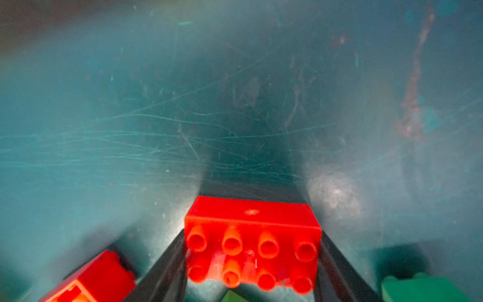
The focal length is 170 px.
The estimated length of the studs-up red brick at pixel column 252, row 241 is 6 cm.
